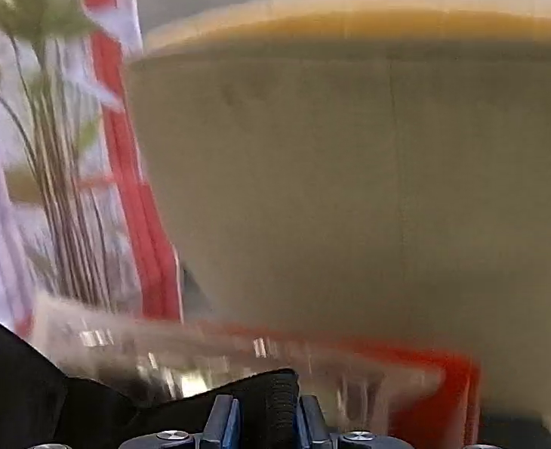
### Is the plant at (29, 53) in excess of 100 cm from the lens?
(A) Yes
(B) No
B

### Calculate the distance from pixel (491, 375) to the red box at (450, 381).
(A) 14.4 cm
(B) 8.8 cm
A

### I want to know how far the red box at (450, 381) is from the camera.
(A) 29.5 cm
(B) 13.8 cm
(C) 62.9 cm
A

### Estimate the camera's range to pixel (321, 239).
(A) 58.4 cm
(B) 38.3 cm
B

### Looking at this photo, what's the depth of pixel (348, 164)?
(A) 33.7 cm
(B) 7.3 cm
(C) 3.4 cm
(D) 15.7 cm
A

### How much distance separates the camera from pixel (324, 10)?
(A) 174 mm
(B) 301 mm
B

